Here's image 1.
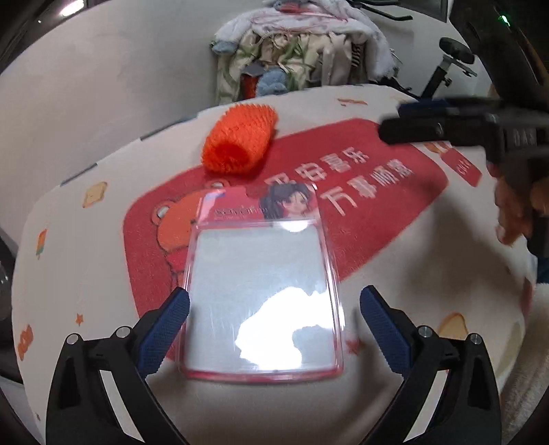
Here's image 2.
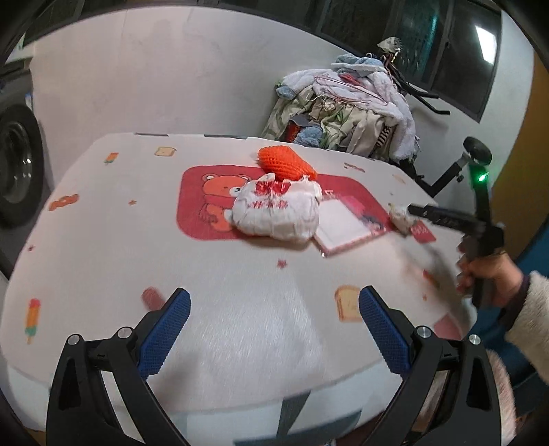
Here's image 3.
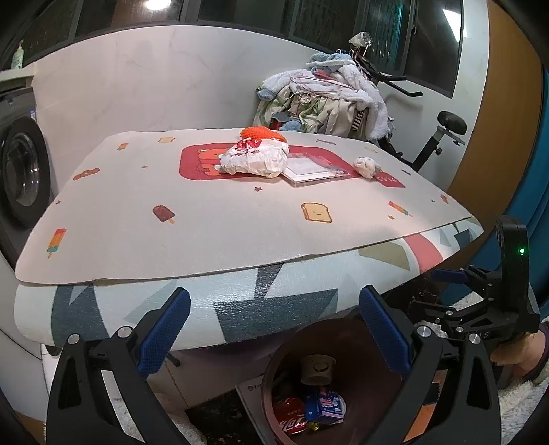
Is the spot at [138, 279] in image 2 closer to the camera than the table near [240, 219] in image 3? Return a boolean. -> True
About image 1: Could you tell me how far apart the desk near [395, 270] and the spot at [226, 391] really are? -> 0.144 meters.
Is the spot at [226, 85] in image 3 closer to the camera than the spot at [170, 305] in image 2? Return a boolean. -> False
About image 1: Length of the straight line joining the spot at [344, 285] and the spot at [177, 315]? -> 0.107 meters.
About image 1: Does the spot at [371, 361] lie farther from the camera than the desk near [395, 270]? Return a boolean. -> False
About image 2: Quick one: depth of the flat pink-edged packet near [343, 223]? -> 0.309 meters.
